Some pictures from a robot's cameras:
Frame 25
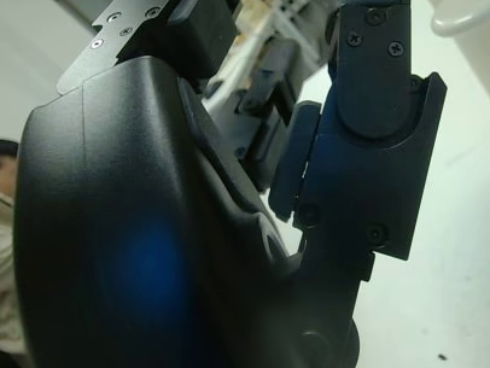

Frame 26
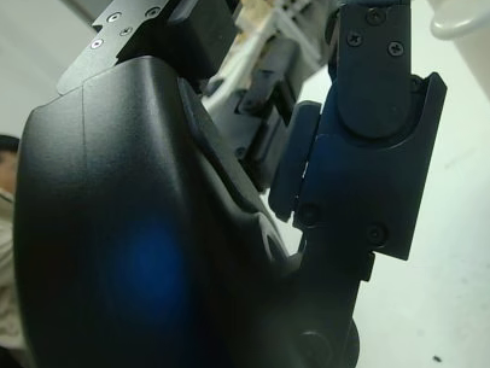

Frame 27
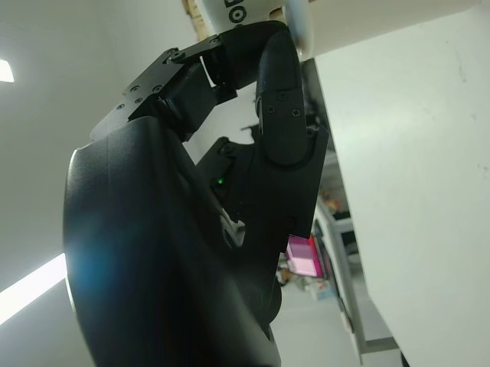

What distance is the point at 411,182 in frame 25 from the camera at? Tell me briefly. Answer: Estimated at 70 millimeters.
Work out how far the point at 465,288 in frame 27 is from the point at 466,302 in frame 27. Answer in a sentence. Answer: I'd say 19 millimeters.
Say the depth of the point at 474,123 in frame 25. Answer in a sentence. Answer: It's 240 millimeters away.
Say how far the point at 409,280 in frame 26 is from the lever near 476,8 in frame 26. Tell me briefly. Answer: Close to 158 millimeters.
